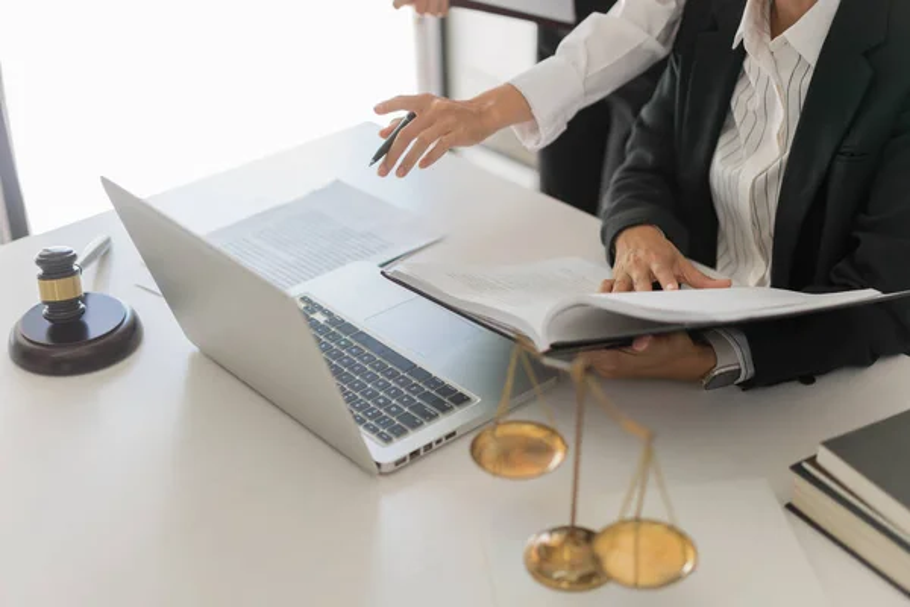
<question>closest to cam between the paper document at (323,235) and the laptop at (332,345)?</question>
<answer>The laptop, it seems.</answer>
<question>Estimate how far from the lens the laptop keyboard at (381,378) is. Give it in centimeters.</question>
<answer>130.3 centimeters from the camera.</answer>
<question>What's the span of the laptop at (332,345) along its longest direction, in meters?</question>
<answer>0.357 meters, roughly.</answer>
